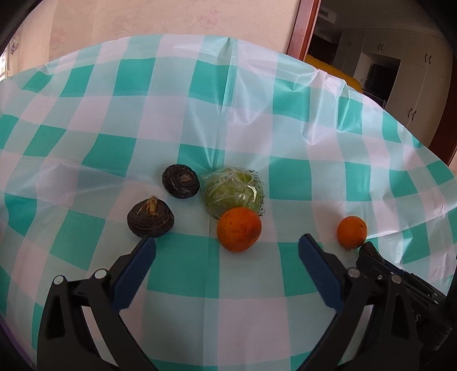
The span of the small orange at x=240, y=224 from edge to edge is 4cm.
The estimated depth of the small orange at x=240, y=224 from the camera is 14cm.
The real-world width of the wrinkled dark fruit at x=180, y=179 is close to 4cm.
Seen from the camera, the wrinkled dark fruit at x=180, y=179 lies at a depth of 18cm.
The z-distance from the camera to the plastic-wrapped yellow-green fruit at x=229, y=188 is 16cm.
